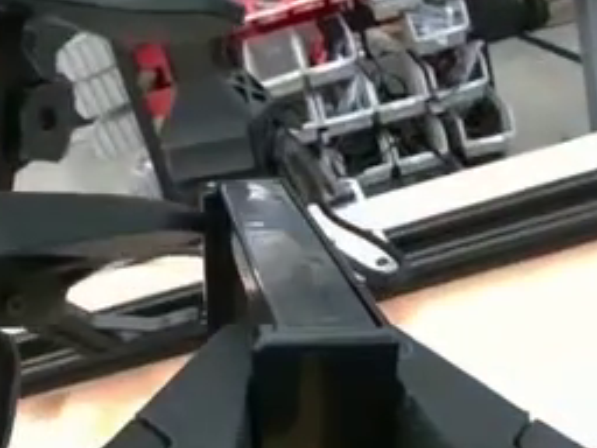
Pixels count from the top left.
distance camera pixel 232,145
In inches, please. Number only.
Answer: 19.9
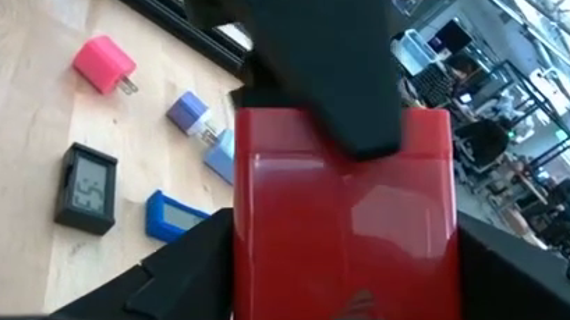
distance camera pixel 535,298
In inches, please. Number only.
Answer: 2.6
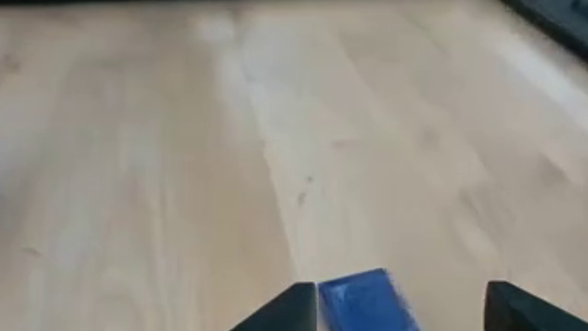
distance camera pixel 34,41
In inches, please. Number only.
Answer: 20.2
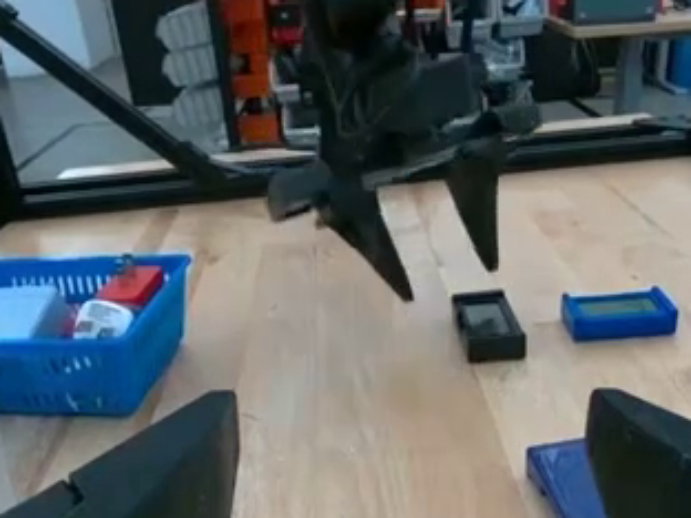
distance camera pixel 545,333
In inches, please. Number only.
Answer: 17.5
